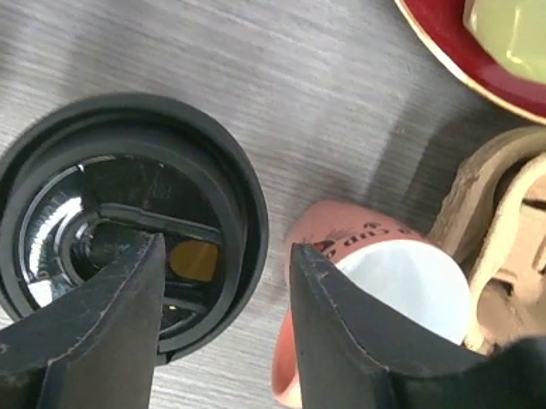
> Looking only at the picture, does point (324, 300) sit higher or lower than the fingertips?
Lower.
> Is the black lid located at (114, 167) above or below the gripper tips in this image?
Above.
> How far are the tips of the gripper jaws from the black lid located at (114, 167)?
About 3.9 centimetres.
